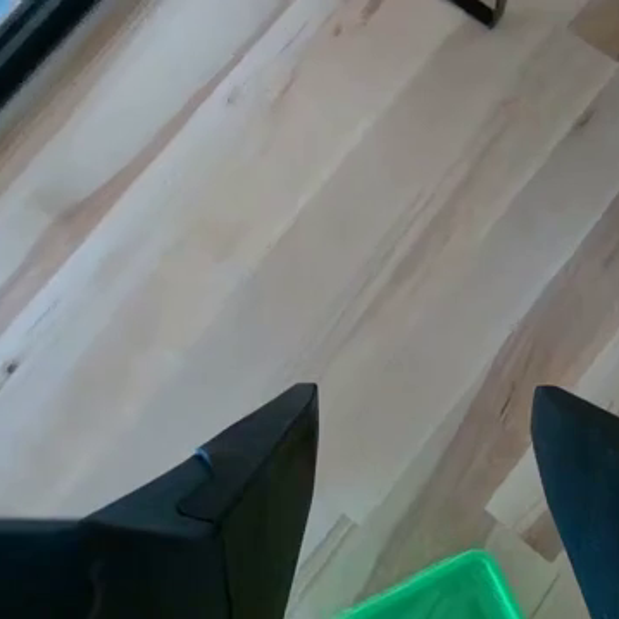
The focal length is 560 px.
### With respect to the gripper, is the green basket near (456, 592) located on the left or on the right?
Right

### How far is the green basket near (456, 592) in front of your fingers, counting only the gripper's forward direction?
Roughly 123mm

### How far up or down in the gripper frame must the TCP shift to be aligned with the green basket near (456, 592)?
175mm down

